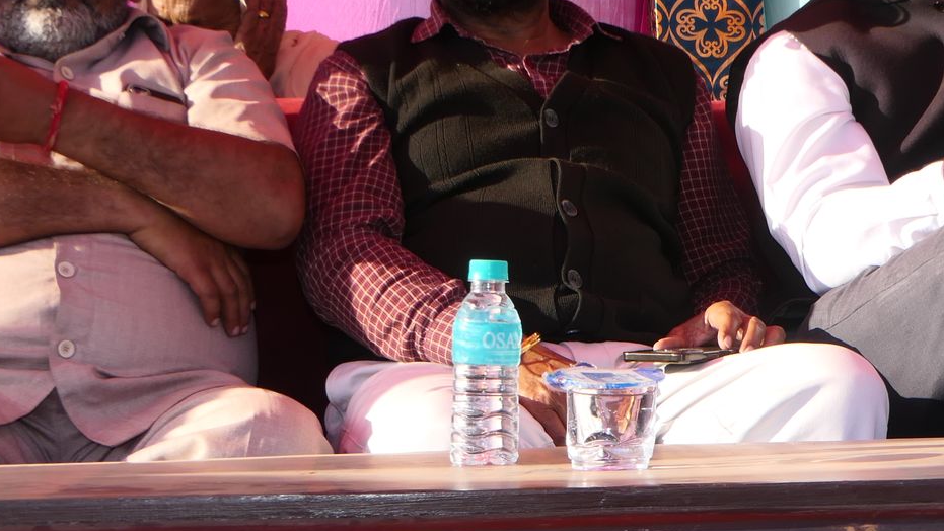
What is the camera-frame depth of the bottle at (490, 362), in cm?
209.0
